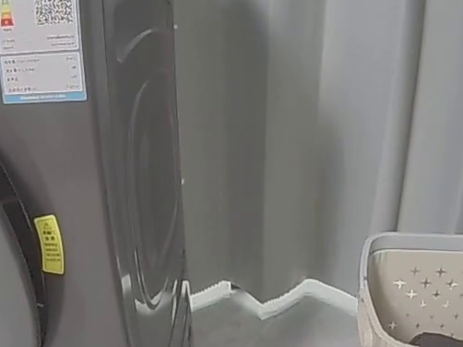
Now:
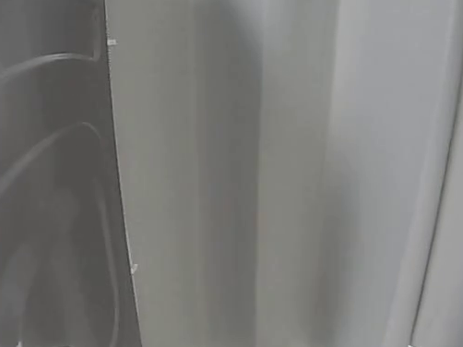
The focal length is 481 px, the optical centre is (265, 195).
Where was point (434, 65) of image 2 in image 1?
[393, 46]
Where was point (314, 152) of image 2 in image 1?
[308, 112]
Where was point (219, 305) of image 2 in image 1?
[236, 232]
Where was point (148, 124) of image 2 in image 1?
[188, 88]
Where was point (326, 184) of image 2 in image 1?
[317, 137]
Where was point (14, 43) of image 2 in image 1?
[146, 18]
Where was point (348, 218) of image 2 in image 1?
[334, 163]
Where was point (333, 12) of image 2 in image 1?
[321, 9]
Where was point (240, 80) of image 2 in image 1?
[254, 57]
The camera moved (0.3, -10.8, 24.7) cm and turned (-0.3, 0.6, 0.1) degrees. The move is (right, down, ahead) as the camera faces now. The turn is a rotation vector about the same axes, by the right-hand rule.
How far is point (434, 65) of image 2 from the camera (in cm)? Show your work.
Match in image 1: (393, 46)
Lens distortion: too large to triangulate
Depth ~ 59.6 cm
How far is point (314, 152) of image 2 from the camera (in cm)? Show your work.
Match in image 1: (308, 112)
Lens distortion: small
With the camera's turn undone = (308, 112) rotated by (0.3, -0.6, -0.1) degrees = (303, 109)
Parallax in y = 109 - 152 = -43 px
Pixels from centre = 109 - 195 = -86 px
Depth = (focal length * move down - pixels from centre * move ahead) / parallax = (481 * (-10.8) - (-86) * 24.7) / (-43) = (-5194.8 - (-2124.2)) / (-43) = -3070.6 / (-43) = 71.4 cm
